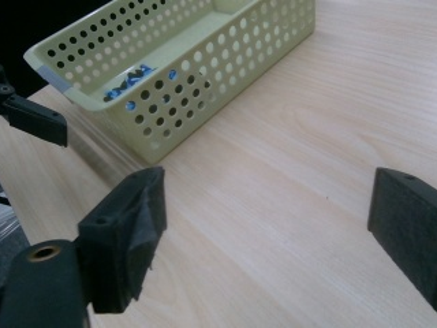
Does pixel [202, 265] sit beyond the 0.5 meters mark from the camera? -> no
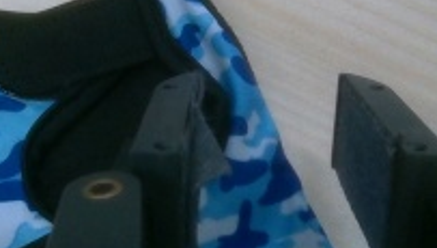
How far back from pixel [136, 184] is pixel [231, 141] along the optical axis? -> 0.041 meters
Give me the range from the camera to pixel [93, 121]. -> 0.129 meters
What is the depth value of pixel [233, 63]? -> 0.128 meters
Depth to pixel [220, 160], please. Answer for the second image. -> 0.100 meters
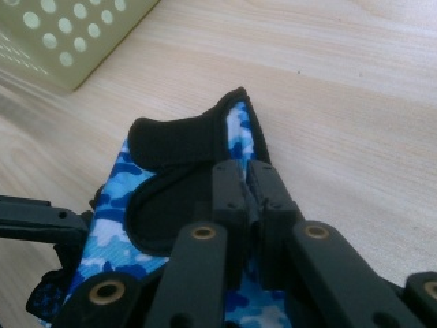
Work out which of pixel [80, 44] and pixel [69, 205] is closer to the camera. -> pixel [69, 205]
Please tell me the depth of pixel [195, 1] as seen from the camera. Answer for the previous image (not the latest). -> 0.134 meters
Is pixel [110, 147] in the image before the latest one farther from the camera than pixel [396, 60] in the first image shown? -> no
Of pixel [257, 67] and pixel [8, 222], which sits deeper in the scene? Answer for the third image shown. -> pixel [257, 67]
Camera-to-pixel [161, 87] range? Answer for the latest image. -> 0.195 meters
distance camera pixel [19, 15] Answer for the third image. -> 0.173 meters
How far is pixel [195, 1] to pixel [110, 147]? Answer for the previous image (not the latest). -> 0.050 meters
